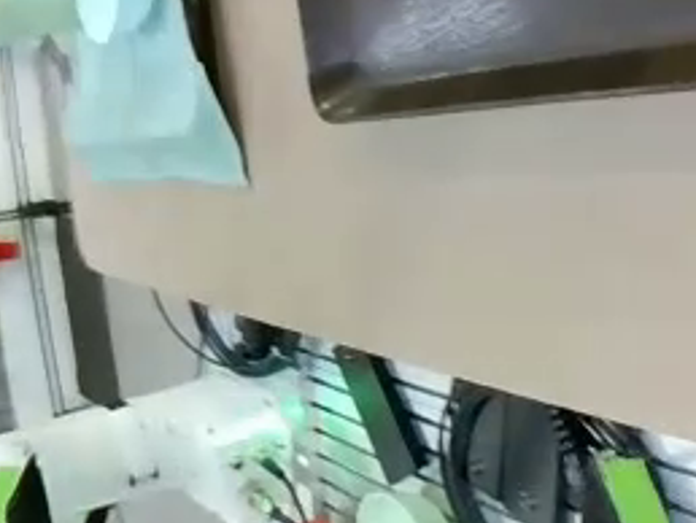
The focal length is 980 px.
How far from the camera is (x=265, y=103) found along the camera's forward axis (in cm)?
72.0

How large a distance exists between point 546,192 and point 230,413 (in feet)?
2.213

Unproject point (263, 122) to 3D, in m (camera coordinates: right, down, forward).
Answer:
(-0.064, -0.105, 0.732)

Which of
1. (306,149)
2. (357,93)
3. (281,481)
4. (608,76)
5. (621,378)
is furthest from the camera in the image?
(281,481)

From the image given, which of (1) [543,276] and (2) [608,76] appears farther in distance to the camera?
(1) [543,276]

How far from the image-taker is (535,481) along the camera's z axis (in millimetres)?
744

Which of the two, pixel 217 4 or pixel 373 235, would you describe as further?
pixel 217 4

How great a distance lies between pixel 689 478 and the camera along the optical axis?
63.2cm

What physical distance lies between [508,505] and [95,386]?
4020 mm

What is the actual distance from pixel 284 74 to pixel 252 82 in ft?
0.175

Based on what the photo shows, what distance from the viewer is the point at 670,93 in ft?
1.238

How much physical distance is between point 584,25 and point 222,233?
0.462m

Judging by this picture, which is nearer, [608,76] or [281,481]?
[608,76]

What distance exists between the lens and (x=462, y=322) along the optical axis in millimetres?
572

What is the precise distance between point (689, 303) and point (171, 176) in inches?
23.03

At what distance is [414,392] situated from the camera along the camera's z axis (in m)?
0.896

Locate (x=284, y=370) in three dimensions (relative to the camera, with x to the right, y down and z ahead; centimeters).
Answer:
(-6.9, 12.1, 108.0)

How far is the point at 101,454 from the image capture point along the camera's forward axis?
0.999m

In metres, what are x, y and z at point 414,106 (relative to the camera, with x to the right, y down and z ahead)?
(0.036, -0.084, 0.530)

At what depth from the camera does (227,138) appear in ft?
2.527

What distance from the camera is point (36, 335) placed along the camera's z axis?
14.864 ft

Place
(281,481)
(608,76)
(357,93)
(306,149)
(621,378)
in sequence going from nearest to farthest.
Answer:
1. (608,76)
2. (621,378)
3. (357,93)
4. (306,149)
5. (281,481)

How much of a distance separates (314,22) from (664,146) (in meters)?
0.267
